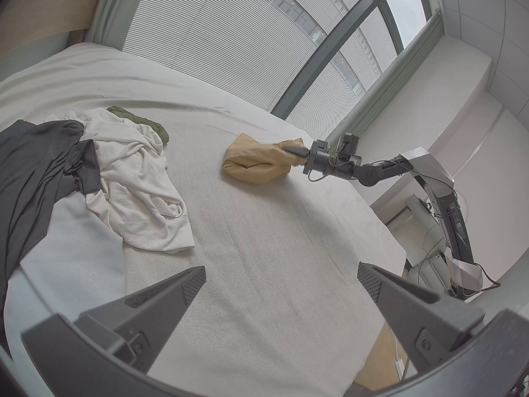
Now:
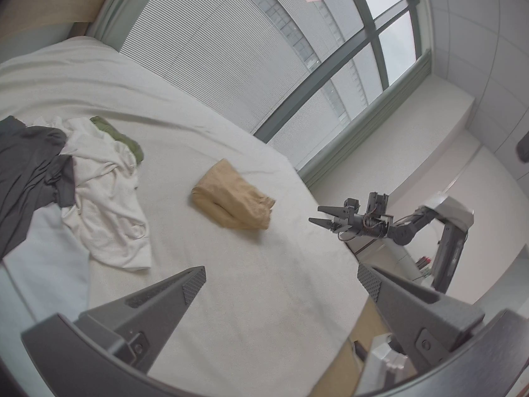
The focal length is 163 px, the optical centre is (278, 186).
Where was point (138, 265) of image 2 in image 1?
[180, 246]
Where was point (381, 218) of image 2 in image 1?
moved
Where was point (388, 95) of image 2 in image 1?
[403, 60]
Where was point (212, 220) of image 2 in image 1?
[249, 194]
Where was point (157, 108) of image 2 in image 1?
[172, 95]
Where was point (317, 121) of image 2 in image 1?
[332, 93]
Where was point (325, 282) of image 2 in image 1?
[365, 252]
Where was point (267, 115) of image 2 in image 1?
[281, 93]
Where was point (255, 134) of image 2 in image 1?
[272, 112]
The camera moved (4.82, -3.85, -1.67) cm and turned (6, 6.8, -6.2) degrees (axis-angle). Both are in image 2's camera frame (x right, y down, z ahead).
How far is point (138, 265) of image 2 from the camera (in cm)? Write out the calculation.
Match in image 1: (180, 246)
Lens distortion: too large to triangulate
Depth by eye ~ 18.9 cm
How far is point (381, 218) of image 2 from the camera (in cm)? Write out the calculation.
Match in image 1: it moved, so can't triangulate
Depth by eye ~ 38.5 cm
